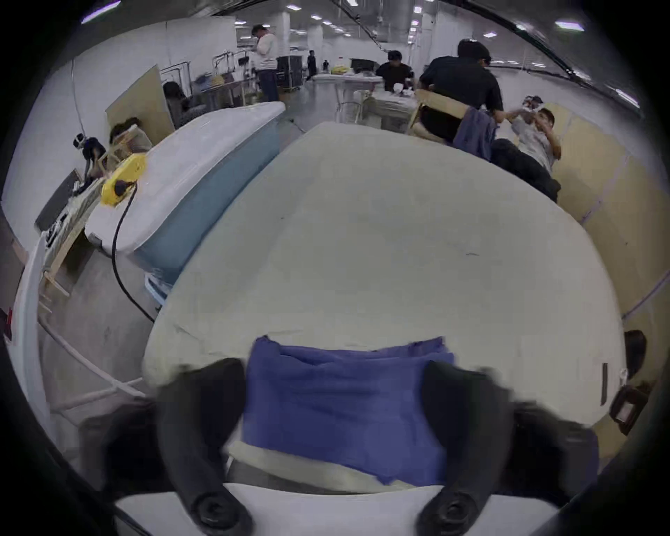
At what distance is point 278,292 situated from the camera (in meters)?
0.323

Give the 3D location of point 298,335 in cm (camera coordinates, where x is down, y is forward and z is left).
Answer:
(10.1, 28.7, 5.5)

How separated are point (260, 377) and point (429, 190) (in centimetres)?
58.8

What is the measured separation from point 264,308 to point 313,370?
130mm

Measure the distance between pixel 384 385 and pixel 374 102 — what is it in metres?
2.072

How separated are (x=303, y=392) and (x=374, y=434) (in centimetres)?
11.6

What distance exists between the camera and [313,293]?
1.068 ft

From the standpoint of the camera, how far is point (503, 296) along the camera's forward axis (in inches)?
12.84

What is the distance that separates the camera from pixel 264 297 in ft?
1.044

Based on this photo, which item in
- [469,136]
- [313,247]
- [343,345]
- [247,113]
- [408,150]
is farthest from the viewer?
[469,136]

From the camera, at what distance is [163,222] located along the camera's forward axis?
0.811 feet

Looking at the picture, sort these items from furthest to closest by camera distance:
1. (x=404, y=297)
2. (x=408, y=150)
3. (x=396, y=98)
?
(x=396, y=98), (x=408, y=150), (x=404, y=297)

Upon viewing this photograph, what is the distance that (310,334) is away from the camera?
0.289m

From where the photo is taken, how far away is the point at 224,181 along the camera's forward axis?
38.2 centimetres

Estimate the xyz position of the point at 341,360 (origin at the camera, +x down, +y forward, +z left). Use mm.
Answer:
(125, 252, -9)

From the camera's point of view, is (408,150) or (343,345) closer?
(343,345)

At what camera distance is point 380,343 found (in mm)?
286

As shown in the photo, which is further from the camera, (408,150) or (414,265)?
(408,150)

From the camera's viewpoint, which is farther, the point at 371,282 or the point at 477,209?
the point at 477,209

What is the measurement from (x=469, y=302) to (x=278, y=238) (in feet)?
1.298

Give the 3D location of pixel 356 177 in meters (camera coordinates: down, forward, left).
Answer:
(-0.254, 0.510, -0.059)

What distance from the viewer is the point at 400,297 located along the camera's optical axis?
327mm

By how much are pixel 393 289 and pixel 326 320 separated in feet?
0.416
